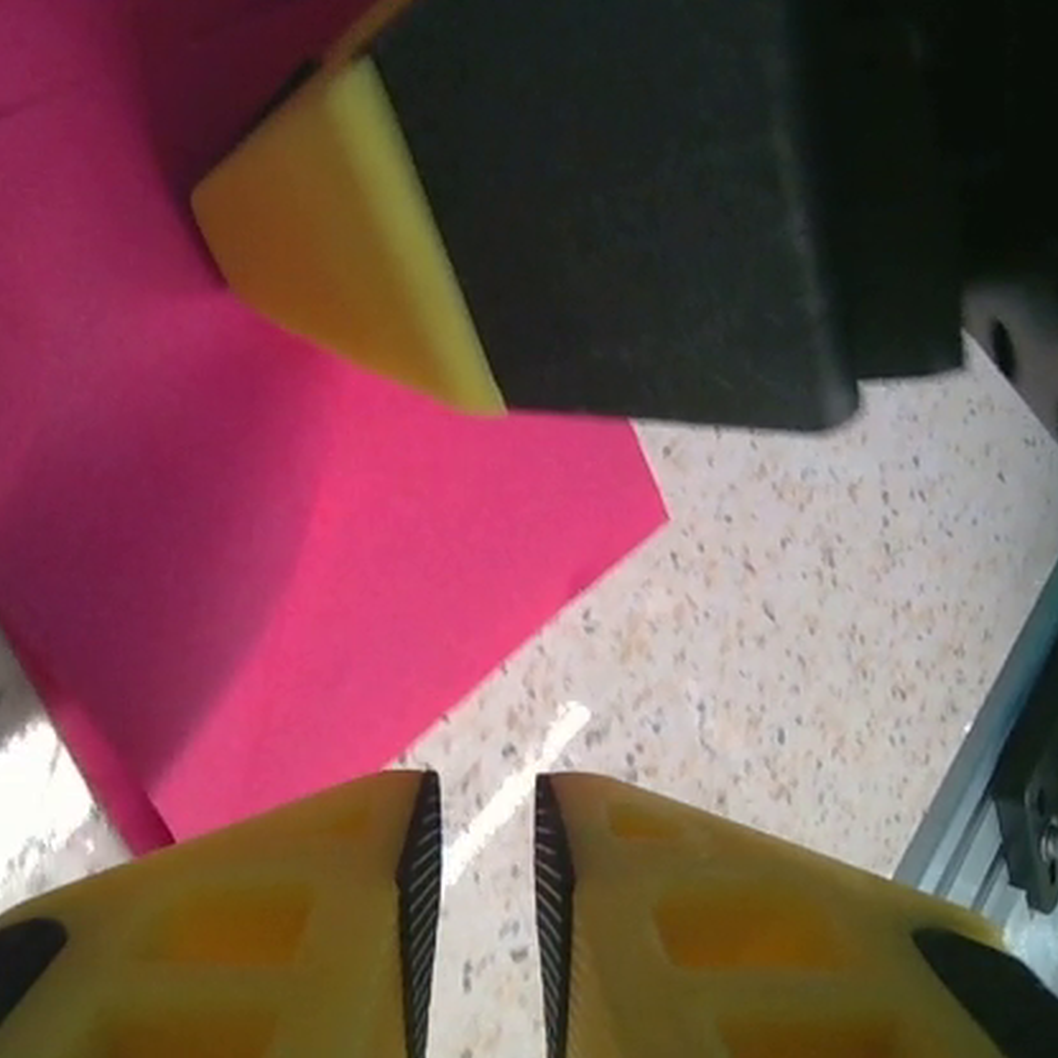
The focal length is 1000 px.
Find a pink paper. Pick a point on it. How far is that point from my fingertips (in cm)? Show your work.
Where the fingertips would meet: pixel (487, 819), depth ≈ 9.3 cm
Pink paper: pixel (256, 557), depth ≈ 12.3 cm
Forward = object depth - fingertip depth = 12.3 - 9.3 = 3.0 cm
Right of the fingertips ≈ -2.8 cm
Down from the fingertips ≈ -2.2 cm
Distance = sqrt(forward^2 + right^2 + down^2) = sqrt(3.0^2 + (-2.8)^2 + (-2.2)^2) = 4.7 cm
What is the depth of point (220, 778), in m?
0.12
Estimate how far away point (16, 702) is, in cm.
10.5
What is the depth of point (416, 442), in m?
0.14
